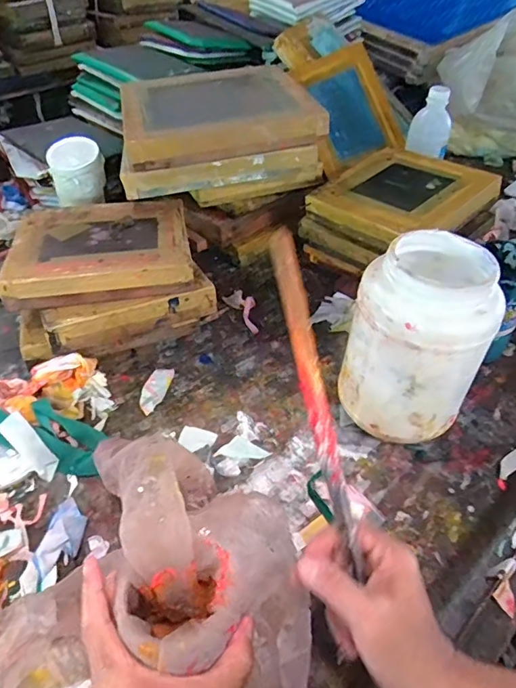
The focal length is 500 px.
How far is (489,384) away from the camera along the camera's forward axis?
0.745m

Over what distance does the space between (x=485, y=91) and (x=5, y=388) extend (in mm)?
1094

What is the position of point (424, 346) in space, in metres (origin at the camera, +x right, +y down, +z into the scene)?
(0.177, 0.003, 0.530)

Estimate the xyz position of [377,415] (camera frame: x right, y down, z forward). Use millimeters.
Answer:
(148, 88, 619)

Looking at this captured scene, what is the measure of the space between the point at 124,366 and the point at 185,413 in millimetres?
125

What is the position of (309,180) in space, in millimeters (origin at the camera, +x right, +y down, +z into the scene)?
(91, -286, 874)

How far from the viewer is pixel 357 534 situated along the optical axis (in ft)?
1.308

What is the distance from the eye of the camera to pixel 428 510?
599mm

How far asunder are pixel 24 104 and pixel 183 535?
1.571 m

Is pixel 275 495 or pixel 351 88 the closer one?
pixel 275 495

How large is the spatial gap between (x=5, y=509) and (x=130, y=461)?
22.7 cm

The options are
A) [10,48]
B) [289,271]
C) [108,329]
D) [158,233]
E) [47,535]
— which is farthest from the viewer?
[10,48]

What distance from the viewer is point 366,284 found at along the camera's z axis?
57.3 cm

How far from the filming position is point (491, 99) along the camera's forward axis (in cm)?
107.7

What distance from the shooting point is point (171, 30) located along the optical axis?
1.109 m

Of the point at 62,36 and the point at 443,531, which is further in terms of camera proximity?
the point at 62,36

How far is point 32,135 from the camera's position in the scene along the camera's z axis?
3.490 feet

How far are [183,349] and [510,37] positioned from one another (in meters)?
0.928

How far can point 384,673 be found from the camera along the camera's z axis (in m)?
0.358

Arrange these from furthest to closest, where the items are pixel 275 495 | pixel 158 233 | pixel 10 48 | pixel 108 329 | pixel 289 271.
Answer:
pixel 10 48 > pixel 158 233 > pixel 108 329 > pixel 275 495 > pixel 289 271

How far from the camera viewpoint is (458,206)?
77.4cm

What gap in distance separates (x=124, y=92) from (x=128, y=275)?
0.466m

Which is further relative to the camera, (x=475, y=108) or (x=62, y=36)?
(x=62, y=36)
